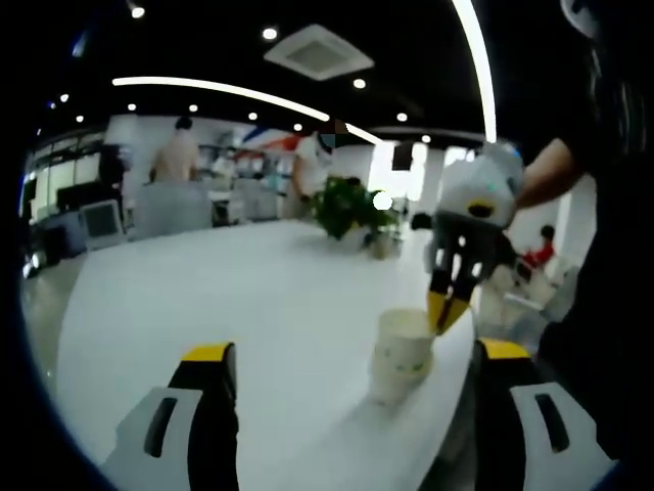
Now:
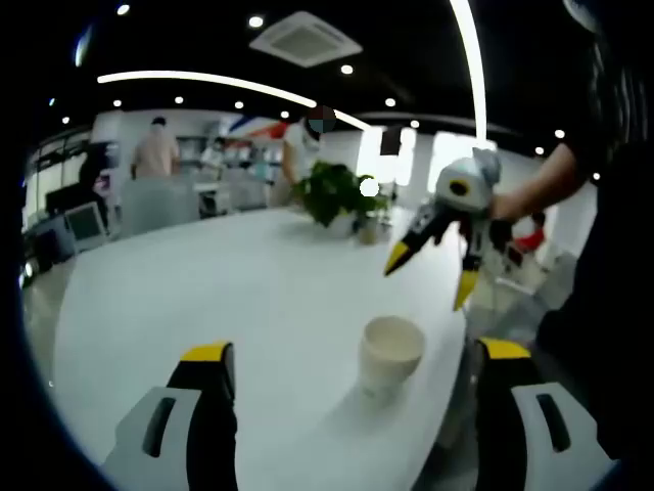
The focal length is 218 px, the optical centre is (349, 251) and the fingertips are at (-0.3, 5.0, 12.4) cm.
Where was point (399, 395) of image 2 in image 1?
[407, 404]
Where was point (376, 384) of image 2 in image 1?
[386, 394]
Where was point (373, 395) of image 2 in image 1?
[382, 404]
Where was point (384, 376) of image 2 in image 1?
[393, 386]
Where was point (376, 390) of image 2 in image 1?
[385, 399]
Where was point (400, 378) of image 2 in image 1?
[408, 389]
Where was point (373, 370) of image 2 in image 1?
[383, 381]
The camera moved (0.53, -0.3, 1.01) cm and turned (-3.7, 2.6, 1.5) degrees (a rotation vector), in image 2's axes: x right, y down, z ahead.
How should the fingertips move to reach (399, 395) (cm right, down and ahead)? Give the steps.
Match in image 1: (407, 404)
Lens distortion: too large to triangulate
Estimated depth ≈ 25.4 cm
Right of the camera ≈ 7.0 cm
Down from the camera ≈ 20.4 cm
Offset = (right, down, depth) - fingertips = (7.0, 20.4, 25.4) - (-0.3, 5.0, 12.4) = (7.3, 15.4, 13.0) cm
Would the fingertips close on that exact spot? no
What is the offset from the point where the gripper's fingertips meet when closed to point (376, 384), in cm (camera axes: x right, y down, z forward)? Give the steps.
Match in image 1: (386, 394)
Lens distortion: too large to triangulate
Estimated depth ≈ 22.0 cm
Right of the camera ≈ 3.2 cm
Down from the camera ≈ 15.6 cm
Offset = (right, down, depth) - fingertips = (3.2, 15.6, 22.0) - (-0.3, 5.0, 12.4) = (3.5, 10.6, 9.6) cm
Would the fingertips close on that exact spot? no
